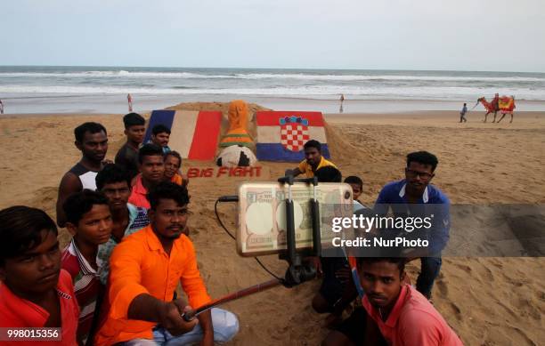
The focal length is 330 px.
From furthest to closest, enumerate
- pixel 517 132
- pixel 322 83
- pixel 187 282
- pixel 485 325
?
pixel 322 83 > pixel 517 132 > pixel 485 325 > pixel 187 282

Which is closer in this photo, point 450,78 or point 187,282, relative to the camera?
point 187,282

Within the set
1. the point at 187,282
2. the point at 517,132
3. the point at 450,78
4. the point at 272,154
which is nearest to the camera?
the point at 187,282

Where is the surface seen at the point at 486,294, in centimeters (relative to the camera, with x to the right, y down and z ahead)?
(200, 114, 310)

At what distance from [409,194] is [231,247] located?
2.12 metres

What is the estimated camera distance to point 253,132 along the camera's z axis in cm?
801

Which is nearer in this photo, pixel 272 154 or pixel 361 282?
pixel 361 282

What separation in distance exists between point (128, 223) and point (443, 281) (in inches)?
116

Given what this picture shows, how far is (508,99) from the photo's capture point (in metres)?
14.7

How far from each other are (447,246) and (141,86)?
3108 centimetres

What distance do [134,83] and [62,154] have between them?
92.6 ft

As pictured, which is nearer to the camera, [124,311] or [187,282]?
[124,311]

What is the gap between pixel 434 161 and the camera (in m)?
2.63

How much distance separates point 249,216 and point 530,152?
9688 mm

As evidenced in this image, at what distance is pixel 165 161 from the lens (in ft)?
11.0

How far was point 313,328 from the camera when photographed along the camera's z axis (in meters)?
2.72

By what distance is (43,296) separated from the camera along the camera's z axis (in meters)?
1.54

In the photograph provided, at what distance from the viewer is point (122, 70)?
57.7 metres

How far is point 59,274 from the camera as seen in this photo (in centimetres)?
156

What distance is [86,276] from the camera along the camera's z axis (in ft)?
6.34

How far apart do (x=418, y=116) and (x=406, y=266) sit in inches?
584

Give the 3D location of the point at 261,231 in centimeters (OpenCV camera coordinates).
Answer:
(-4, 22, 123)

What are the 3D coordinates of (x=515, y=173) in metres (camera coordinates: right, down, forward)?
(4.82, 0.02, 6.59)
